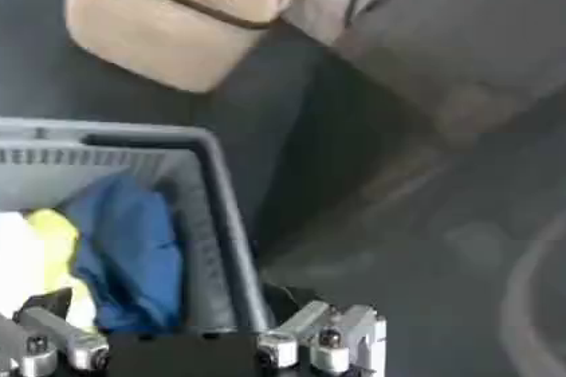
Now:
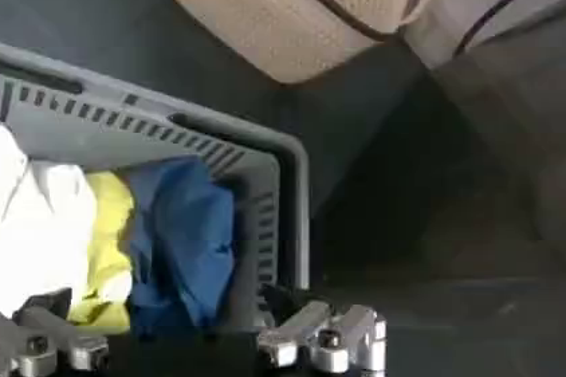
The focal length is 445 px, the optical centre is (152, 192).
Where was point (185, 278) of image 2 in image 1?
[139, 283]
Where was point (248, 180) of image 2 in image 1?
[175, 179]
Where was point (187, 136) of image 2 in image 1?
[104, 154]
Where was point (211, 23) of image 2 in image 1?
[115, 57]
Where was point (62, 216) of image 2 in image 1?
[8, 259]
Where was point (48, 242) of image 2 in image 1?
[0, 285]
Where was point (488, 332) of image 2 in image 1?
[413, 244]
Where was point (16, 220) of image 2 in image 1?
out of view
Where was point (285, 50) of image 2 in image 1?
[185, 61]
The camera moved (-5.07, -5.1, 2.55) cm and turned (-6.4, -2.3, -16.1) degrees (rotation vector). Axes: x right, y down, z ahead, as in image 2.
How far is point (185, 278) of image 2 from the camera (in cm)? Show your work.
In image 1: (139, 283)
Lens distortion: small
Without the rotation = (139, 283) rotated by (6.4, 2.3, 16.1) degrees = (139, 228)
Parallax in y = 228 − 278 = -50 px
Pixels from centre = 228 − 192 = 36 px
Depth = (focal length × move down − pixels from centre × move ahead) / parallax = (445 × (-5.1) − 36 × 2.55) / (-50) = (-2269.5 − 91.8) / (-50) = -2361.3 / (-50) = 47.2 cm
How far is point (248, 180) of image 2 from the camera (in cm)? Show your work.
In image 1: (175, 179)
Lens distortion: small
Without the rotation = (175, 179) rotated by (6.4, 2.3, 16.1) degrees = (203, 139)
Parallax in x = 203 − 248 = -45 px
Pixels from centre = 203 − 152 = 51 px
Depth = (focal length × move right − pixels from centre × move ahead) / parallax = (445 × (-5.07) − 51 × 2.55) / (-45) = (-2256.15 − 130.05) / (-45) = -2386.2 / (-45) = 53.0 cm
